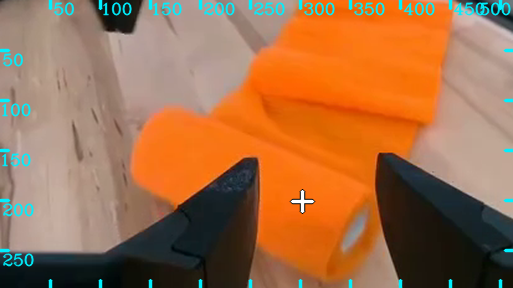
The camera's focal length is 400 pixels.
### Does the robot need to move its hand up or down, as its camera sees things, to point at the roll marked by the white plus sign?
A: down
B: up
A

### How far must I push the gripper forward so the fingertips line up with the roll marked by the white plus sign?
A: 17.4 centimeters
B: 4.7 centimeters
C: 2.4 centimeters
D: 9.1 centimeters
C

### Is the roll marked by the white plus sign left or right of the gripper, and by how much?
Left 0.5 centimeters.

